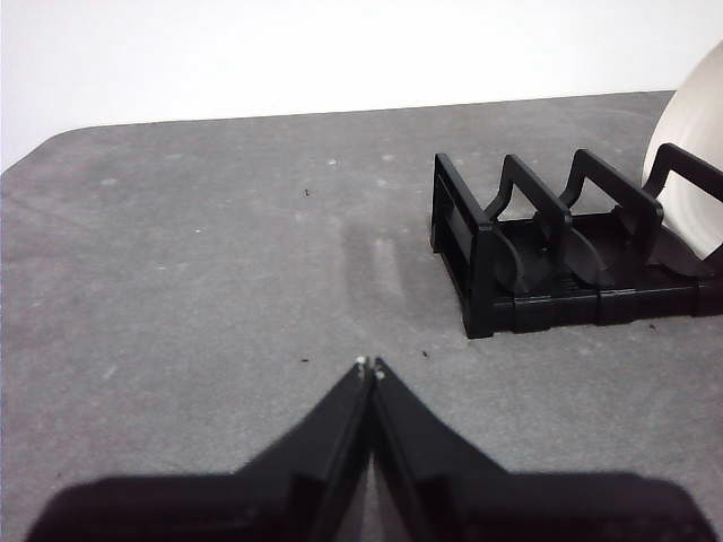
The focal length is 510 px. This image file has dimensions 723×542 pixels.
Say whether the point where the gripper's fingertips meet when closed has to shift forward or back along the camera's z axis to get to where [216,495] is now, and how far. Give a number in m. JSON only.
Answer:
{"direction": "back", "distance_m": 0.078}

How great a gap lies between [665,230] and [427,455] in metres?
0.365

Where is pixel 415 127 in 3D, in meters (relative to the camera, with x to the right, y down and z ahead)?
(0.061, -0.197, 0.696)

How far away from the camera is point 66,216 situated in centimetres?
49.4

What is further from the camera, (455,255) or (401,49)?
(401,49)

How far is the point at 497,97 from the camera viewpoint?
0.796m

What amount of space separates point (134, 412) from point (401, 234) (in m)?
0.250

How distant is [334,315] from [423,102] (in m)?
0.537

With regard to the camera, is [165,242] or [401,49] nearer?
[165,242]

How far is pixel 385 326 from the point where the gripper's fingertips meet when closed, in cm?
20.4

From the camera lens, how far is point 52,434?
270 mm

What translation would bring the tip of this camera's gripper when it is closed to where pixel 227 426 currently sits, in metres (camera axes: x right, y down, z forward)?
(-0.075, 0.055, 0.139)

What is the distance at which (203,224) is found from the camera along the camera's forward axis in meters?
0.471

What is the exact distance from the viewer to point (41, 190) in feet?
1.799

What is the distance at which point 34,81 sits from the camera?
2.344ft

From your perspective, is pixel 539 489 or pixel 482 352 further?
pixel 482 352

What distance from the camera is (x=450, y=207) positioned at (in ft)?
1.219

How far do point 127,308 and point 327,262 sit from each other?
148mm

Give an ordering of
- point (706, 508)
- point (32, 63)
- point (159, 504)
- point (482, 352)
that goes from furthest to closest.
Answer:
point (32, 63), point (482, 352), point (706, 508), point (159, 504)

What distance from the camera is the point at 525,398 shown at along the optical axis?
0.925 ft

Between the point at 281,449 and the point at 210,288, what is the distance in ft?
1.029

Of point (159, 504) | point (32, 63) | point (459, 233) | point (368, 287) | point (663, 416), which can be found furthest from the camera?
point (32, 63)

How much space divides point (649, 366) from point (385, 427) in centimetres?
26.0

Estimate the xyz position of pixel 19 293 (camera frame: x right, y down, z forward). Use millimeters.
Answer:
(-260, 16, 383)

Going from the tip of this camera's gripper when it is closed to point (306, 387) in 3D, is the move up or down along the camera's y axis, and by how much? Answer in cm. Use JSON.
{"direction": "down", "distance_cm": 3.9}

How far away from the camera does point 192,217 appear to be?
0.483 metres

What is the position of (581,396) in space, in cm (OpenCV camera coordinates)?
(11.5, 6.8, 28.1)
